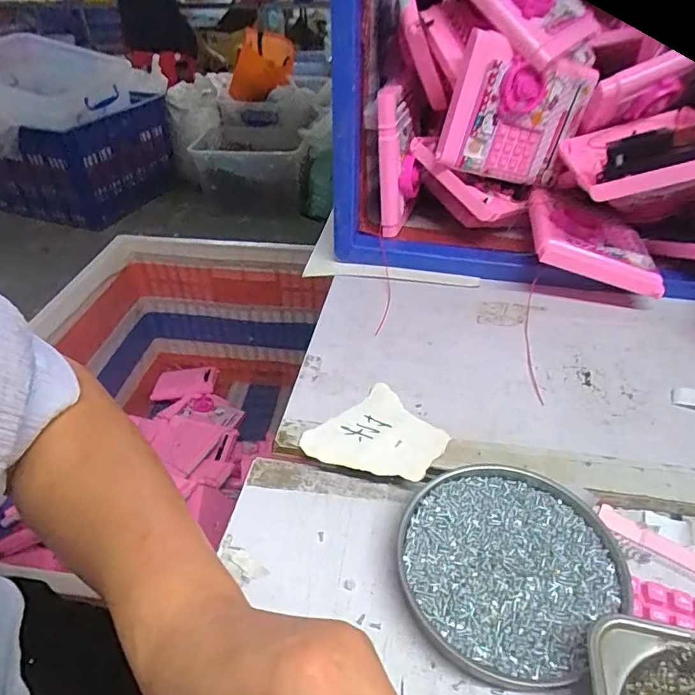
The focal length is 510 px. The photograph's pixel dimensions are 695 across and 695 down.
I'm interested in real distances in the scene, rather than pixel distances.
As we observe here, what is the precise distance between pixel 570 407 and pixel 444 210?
321 mm

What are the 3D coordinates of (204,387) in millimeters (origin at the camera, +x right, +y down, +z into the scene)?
(-377, 107, 1346)

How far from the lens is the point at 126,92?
221.5 cm

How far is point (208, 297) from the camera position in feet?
4.256

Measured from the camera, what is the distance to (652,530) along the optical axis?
0.352 meters

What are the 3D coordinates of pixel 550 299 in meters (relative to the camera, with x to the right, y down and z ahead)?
(0.225, -0.053, 0.564)

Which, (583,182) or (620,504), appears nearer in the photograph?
(620,504)

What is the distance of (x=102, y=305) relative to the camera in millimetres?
1310

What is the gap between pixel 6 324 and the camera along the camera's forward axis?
0.281m

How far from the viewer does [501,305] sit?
55.5 cm

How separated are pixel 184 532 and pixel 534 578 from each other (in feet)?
0.703

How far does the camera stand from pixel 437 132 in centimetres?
61.0

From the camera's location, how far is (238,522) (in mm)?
362

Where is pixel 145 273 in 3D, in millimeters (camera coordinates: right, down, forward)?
(-499, -184, 1258)

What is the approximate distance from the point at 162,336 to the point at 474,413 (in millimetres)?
1148

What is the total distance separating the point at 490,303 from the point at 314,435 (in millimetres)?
268

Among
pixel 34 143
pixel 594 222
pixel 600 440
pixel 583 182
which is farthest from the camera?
pixel 34 143

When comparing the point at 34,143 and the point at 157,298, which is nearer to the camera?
the point at 157,298

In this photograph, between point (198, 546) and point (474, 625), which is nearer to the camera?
point (198, 546)

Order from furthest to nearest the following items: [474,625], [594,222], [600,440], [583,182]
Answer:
[594,222] → [583,182] → [600,440] → [474,625]

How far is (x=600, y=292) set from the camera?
55.1 centimetres

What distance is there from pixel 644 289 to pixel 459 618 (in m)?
0.394

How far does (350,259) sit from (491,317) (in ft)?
0.637
